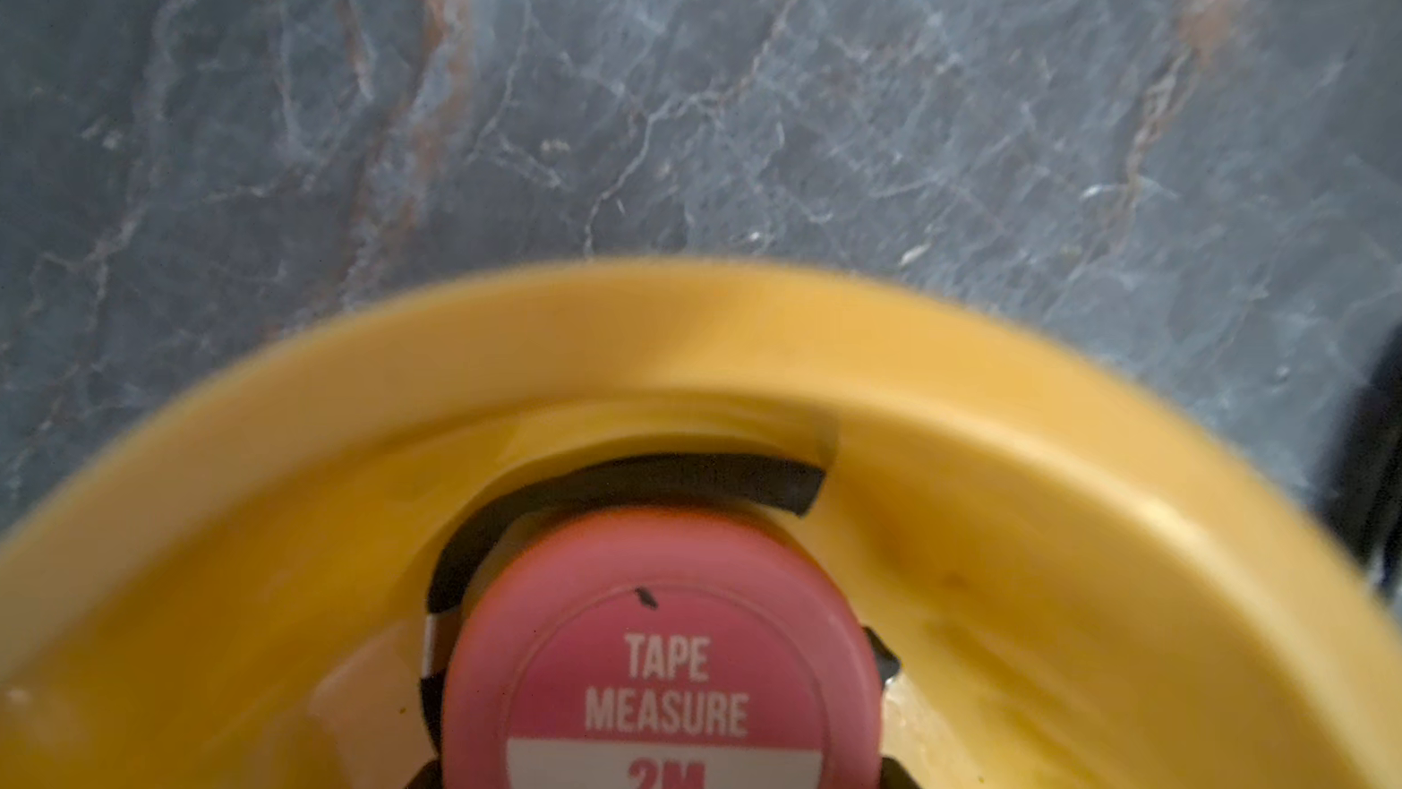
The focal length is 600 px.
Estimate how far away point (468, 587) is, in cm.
8.9
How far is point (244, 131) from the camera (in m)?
0.088
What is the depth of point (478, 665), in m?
0.073
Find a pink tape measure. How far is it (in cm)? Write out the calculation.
Position in the image: (662, 686)
Edge pixels: (442, 717), (879, 738)
Apparent span = sqrt((879 - 442)^2 + (738 - 717)^2) = 438 px
Actual span: about 5.3 cm
Depth = focal length * actual span / apparent span = 600 * 5.3 / 438 = 7.3 cm
